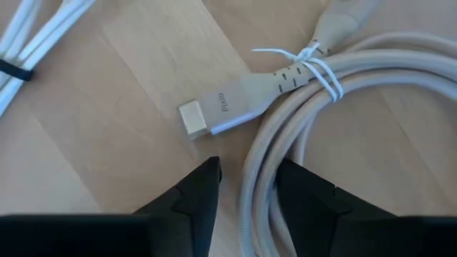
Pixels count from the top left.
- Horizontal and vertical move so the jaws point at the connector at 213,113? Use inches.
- 0.6 inches to the left, then 1.1 inches up.
